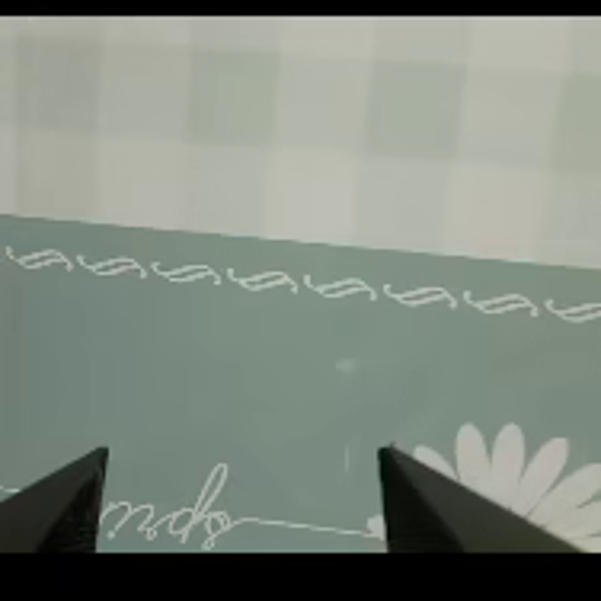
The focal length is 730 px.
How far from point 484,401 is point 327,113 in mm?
148

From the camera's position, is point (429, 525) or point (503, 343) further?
point (503, 343)

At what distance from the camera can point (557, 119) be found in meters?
0.326

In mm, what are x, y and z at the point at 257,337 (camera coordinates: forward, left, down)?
(341, 20, 17)

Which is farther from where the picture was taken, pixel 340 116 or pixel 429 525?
pixel 340 116

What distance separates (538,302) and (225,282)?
0.460ft

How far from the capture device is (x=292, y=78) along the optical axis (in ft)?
1.071

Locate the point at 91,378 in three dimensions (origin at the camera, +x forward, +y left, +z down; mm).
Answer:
(345, 101, 38)

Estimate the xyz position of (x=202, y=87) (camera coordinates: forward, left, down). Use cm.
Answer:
(32.8, 4.4, -9.5)

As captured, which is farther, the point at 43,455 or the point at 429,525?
the point at 43,455

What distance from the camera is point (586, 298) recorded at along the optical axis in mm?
336

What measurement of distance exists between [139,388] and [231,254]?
3.09 inches

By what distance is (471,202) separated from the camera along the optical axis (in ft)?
1.087

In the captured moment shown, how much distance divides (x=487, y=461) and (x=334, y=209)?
0.136 m

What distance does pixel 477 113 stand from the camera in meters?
0.327

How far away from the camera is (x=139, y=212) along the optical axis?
33.5cm

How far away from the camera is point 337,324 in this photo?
339 millimetres

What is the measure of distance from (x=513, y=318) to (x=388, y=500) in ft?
0.561

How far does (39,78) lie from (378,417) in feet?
0.722

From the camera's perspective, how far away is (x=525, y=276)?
335 millimetres

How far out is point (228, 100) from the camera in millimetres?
328
